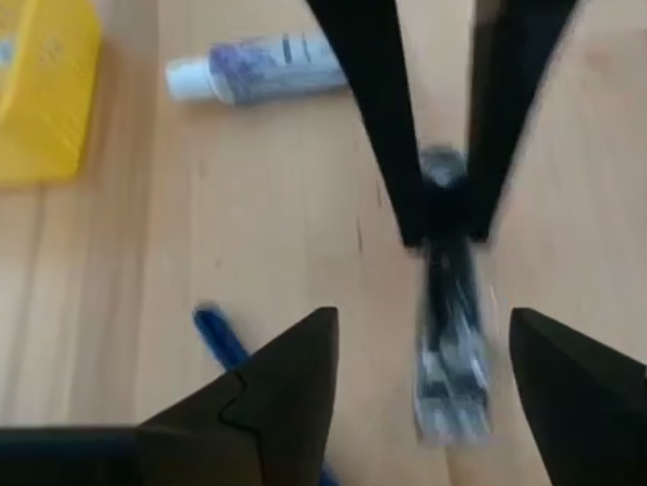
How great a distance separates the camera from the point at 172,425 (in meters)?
0.063

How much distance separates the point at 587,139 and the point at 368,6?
15.3 centimetres

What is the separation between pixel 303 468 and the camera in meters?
0.079

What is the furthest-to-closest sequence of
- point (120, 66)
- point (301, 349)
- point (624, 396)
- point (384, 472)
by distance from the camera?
point (120, 66) > point (384, 472) > point (301, 349) > point (624, 396)

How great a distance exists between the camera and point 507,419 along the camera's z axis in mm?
167

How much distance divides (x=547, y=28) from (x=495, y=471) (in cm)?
14.0

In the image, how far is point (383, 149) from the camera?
10.5cm

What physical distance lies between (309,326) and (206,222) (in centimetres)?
13.4

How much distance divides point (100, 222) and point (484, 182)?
0.590 ft

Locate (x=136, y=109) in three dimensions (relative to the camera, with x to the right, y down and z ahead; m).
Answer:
(-0.089, -0.064, 0.250)

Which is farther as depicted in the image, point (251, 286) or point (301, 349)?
point (251, 286)

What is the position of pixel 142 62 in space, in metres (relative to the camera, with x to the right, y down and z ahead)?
(-0.090, -0.091, 0.262)

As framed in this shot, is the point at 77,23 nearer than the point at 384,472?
No

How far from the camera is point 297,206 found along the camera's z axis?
215mm

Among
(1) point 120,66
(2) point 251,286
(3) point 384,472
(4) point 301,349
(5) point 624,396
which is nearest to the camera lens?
(5) point 624,396

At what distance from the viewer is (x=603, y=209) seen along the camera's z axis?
18.9cm

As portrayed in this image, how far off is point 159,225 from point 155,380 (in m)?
0.066

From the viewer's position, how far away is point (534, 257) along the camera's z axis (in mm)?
187

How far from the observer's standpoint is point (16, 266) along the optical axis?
0.228m

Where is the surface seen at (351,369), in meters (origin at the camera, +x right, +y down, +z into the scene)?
(0.011, 0.047, 0.184)

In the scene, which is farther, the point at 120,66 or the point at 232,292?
the point at 120,66

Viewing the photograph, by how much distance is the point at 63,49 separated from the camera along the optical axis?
22.1 centimetres

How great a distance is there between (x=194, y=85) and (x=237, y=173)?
4.3 centimetres
